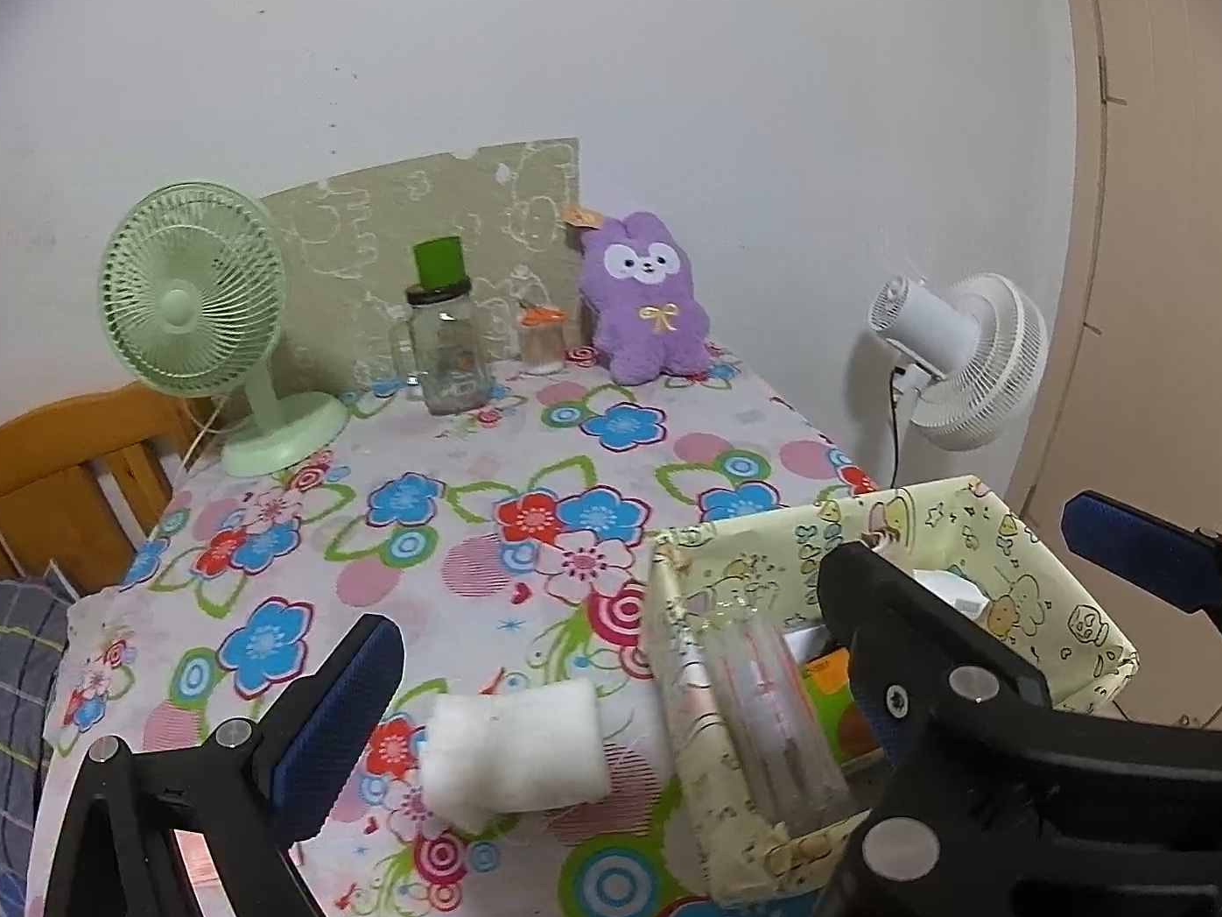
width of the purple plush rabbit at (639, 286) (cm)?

12.2 cm

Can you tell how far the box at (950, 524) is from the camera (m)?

The box at (950, 524) sits about 0.274 m away.

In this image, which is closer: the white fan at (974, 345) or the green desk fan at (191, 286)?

Closer: the green desk fan

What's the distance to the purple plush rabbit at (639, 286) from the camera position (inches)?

That's 23.2 in.

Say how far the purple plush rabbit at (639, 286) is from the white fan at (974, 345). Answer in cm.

Around 50.0 cm, point to point.

